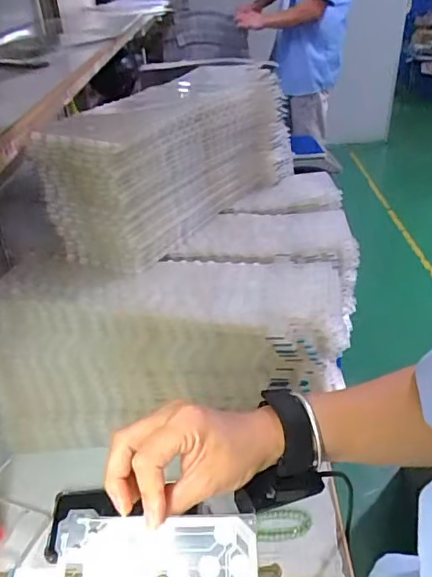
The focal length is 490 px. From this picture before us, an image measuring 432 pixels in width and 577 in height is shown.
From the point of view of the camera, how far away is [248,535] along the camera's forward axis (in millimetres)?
307

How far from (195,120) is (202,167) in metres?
0.070

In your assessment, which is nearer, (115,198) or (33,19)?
(115,198)

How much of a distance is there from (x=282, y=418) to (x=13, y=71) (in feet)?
2.670

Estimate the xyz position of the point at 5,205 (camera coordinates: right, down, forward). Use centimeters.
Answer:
(-38.2, -15.0, 90.1)

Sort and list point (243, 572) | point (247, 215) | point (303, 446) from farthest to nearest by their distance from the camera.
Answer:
point (247, 215)
point (303, 446)
point (243, 572)

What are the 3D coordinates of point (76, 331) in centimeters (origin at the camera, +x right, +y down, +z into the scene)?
(-17.0, 5.2, 60.0)

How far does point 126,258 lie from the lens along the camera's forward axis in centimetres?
64.8

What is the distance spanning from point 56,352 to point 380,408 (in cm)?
39.0

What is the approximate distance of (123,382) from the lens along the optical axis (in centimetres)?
60.4

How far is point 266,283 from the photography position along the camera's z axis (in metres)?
0.621

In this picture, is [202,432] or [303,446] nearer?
[202,432]

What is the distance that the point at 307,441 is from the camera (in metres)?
0.377

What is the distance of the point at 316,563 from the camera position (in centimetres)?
51.2

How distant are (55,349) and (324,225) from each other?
1.387ft

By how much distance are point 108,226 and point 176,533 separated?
412 millimetres

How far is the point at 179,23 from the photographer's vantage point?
235.1 cm

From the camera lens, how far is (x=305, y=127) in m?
2.481

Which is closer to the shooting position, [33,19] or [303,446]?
[303,446]

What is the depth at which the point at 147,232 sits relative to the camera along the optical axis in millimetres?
656

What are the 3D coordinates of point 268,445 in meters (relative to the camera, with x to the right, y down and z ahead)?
(0.038, 0.112, 0.349)

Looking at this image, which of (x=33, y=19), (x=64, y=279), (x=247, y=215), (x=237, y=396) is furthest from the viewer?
(x=33, y=19)

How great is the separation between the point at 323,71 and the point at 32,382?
2.059 meters
